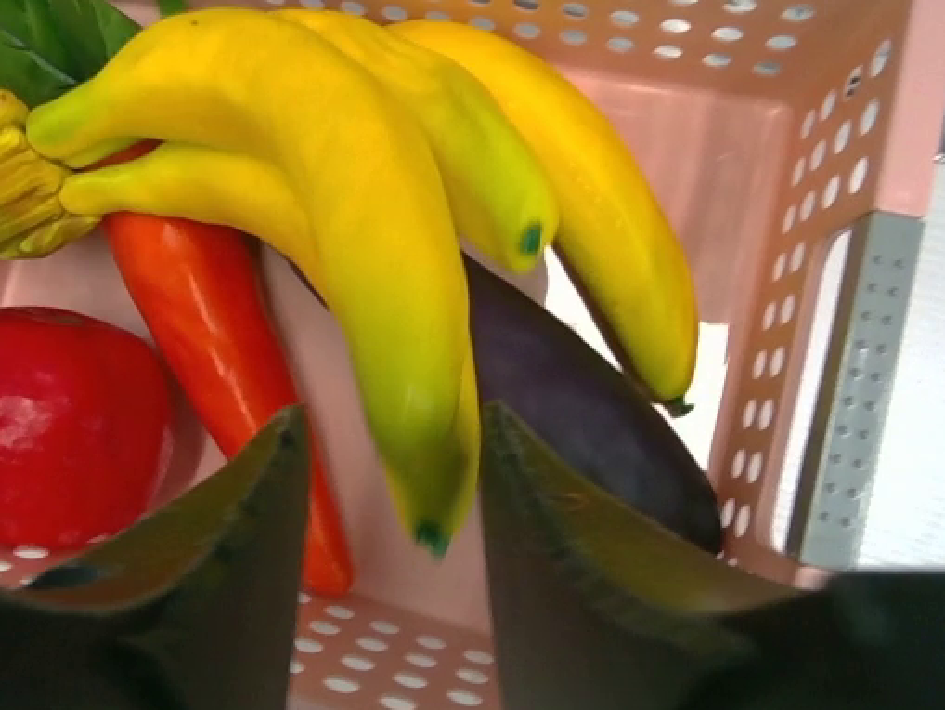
**Question:** I want a half-size crop that excludes the orange carrot. Which half do I discard, right or left?
[A] left [B] right
**Answer:** A

**Question:** Seen from the camera, does reaching the dark eggplant from its left put the hand between the red tomato seen at column 41, row 424 and the dark eggplant?
[A] no [B] yes
**Answer:** B

**Question:** Sweeping your eyes across from the right edge, would the red tomato seen at column 41, row 424 be seen before or after the midpoint?
[A] after [B] before
**Answer:** A

**Question:** If a scanner read this picture from top to bottom, which of the yellow bananas or the orange carrot would get scanned first?
[A] the orange carrot [B] the yellow bananas
**Answer:** B

**Question:** Nudging the orange carrot sideways with fingers on its right side in the camera's view: toward the gripper or away from the gripper?
[A] away from the gripper [B] toward the gripper
**Answer:** A

**Question:** If a tag for the gripper must sit beside it facing the dark eggplant, should it go on the gripper's right or left side?
[A] left [B] right
**Answer:** B

